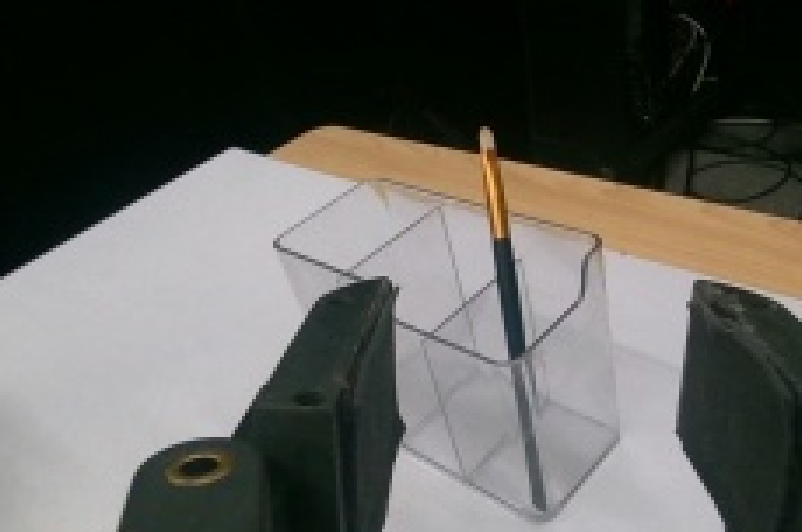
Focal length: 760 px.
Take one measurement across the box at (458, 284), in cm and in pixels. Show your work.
Actual span: about 15.2 cm
Opposite edges: (386, 182), (589, 466)
Span in the image = sqrt((589 - 386)^2 + (466 - 182)^2) = 349 px
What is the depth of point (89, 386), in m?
0.437
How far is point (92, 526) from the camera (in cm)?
35.1
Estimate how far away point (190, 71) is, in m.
1.180
